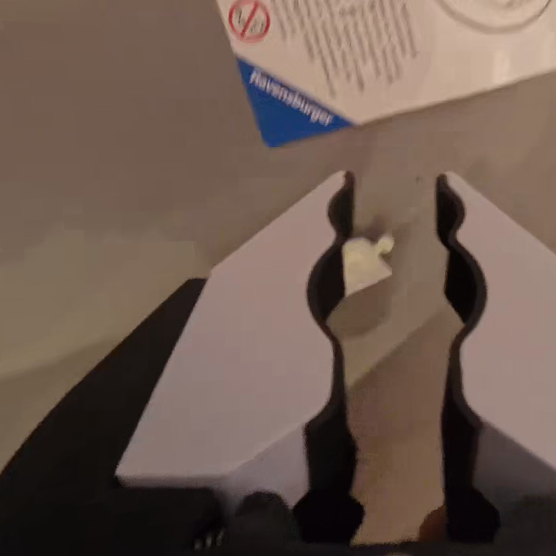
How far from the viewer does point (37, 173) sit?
17.4 cm

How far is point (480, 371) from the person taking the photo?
7.4cm

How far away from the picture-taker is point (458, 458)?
0.076m

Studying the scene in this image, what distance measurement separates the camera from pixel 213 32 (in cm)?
15.8

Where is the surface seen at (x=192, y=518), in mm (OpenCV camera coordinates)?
(-8, 26, 65)

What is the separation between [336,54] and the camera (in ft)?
0.519

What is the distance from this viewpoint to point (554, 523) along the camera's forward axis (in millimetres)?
55

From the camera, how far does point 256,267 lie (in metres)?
0.101

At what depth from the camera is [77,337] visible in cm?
19.2

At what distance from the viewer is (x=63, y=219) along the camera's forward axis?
0.178 meters
